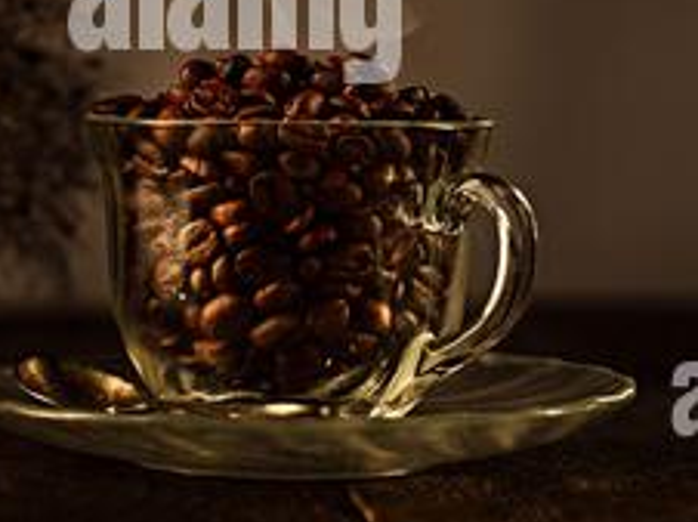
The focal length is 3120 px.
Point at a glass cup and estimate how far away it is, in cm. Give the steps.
Pixel: (304, 254)
Endpoints: (109, 245), (532, 267)
Size in the image = sqrt((532 - 109)^2 + (267 - 245)^2) = 424 px
True size: about 9.1 cm
Depth = focal length * true size / size in the image = 3120 * 9.1 / 424 = 67.0 cm
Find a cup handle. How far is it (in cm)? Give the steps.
Pixel: (504, 270)
Endpoints: (455, 369), (511, 183)
Size in the image = sqrt((511 - 455)^2 + (369 - 183)^2) = 194 px
True size: about 4.2 cm
Depth = focal length * true size / size in the image = 3120 * 4.2 / 194 = 67.5 cm
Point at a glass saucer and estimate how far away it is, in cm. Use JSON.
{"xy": [294, 430], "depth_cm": 62.9}
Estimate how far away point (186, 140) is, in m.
0.671
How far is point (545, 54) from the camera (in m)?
0.974
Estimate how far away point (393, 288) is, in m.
0.671
